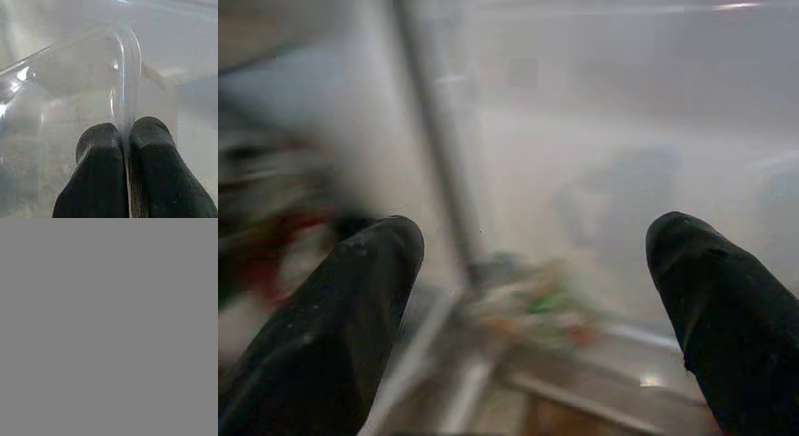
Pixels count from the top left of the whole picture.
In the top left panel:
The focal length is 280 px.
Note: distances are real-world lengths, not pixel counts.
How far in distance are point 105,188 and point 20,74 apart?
4.25 inches

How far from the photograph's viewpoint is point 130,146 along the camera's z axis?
0.09 m

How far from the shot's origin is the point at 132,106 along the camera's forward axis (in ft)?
0.35

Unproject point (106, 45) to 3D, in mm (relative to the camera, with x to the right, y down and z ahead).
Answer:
(-1, -26, 116)

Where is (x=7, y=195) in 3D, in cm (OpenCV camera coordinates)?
(-5.8, 4.9, 16.1)

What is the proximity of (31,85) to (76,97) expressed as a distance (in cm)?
2.9

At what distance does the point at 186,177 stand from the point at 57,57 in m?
0.09

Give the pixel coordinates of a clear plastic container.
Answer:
(49, 173)

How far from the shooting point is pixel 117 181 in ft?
0.21

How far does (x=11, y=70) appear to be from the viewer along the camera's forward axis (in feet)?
0.50

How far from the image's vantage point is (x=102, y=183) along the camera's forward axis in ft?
0.20

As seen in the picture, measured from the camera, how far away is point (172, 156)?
72mm

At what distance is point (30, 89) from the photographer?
0.15 meters
